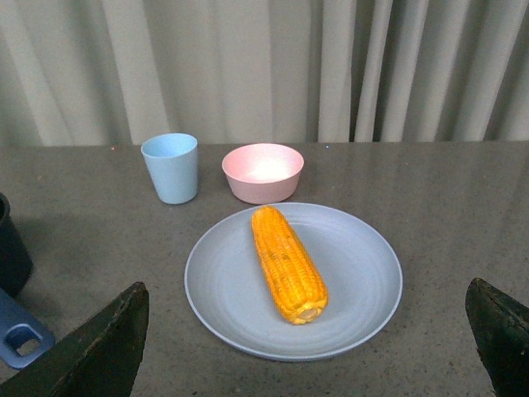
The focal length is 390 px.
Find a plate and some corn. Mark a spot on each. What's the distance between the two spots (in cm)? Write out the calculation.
Plate: pixel (228, 294), depth ~ 39.9 cm
Corn: pixel (298, 291), depth ~ 35.1 cm
Gap across the image ~ 7.1 cm
Depth gap = 39.9 - 35.1 = 4.8 cm
Distance = sqrt(gap across the image**2 + depth gap**2) = sqrt(7.1**2 + 4.8**2) = 8.6 cm
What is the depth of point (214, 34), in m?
0.625
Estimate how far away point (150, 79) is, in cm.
65.1
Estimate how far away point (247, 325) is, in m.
0.367
